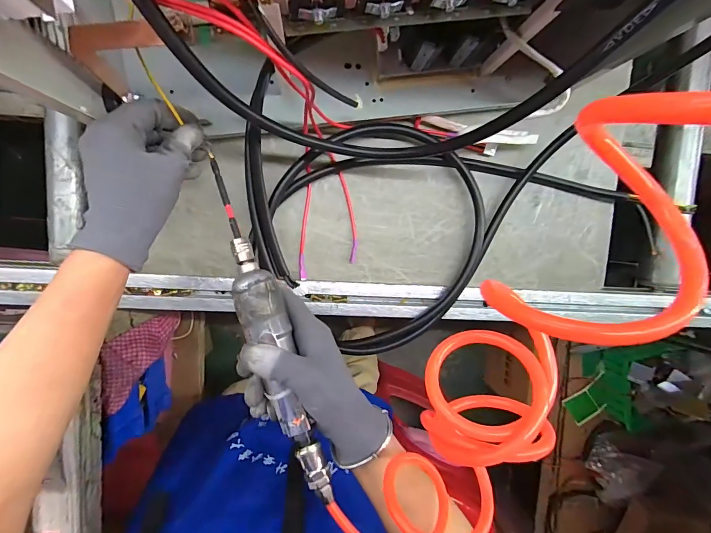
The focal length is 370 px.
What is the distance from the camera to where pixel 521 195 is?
0.450m

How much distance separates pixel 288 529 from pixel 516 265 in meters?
0.401

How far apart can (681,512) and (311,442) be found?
101.1cm

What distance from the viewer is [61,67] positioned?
28.2cm

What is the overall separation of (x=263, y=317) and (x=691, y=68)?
0.636m

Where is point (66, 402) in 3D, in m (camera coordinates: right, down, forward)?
(-0.209, 0.099, 0.271)

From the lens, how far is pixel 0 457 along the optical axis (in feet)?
0.786

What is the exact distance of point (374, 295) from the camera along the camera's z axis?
1.468 ft

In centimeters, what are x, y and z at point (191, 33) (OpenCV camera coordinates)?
(-11.4, -16.3, 26.1)

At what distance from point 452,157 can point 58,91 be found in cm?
35.9

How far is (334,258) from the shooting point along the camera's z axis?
0.433m

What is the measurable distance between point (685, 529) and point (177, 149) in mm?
1239

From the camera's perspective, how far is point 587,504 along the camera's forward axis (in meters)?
0.911

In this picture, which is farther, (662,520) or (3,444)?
(662,520)

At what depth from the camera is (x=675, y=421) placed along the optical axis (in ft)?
2.892

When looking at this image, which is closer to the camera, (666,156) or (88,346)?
(88,346)

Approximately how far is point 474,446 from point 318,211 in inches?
11.42

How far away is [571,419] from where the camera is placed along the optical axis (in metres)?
0.892

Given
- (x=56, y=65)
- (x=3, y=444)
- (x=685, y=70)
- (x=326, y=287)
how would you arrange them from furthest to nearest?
1. (x=685, y=70)
2. (x=326, y=287)
3. (x=56, y=65)
4. (x=3, y=444)

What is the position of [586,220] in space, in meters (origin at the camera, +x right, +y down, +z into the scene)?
(0.285, -0.056, 0.461)

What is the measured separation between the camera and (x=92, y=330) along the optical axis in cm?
28.2

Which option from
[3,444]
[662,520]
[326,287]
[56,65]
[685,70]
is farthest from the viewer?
[662,520]

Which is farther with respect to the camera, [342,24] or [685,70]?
[685,70]
